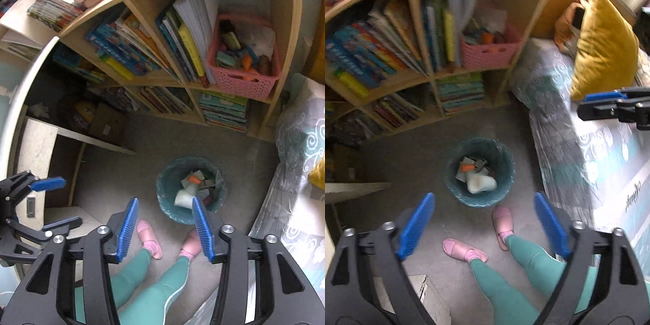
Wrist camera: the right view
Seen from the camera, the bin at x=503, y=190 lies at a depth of 0.558 m.
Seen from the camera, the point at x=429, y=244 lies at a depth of 0.703 m.
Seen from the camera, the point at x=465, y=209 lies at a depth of 0.764 m.
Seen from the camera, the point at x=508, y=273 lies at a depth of 0.756 m.
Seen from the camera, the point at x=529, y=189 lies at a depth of 0.838 m.
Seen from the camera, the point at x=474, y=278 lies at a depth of 0.717 m.
